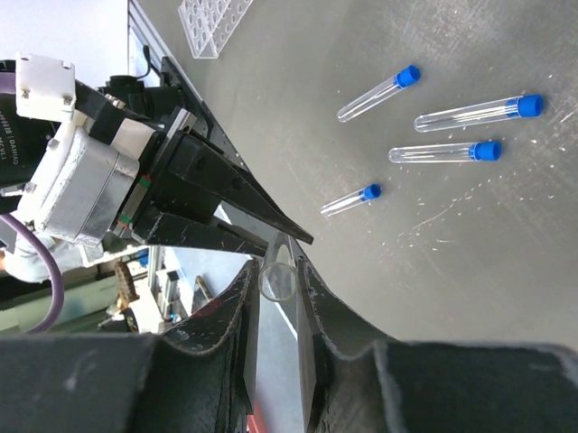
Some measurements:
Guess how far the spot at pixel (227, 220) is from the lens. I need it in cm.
60.0
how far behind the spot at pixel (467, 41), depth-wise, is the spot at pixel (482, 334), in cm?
4.6
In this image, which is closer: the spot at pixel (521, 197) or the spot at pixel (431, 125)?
spot at pixel (521, 197)
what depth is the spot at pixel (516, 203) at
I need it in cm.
23.7
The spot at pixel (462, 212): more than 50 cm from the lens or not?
No.
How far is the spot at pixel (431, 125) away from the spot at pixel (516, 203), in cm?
8.2
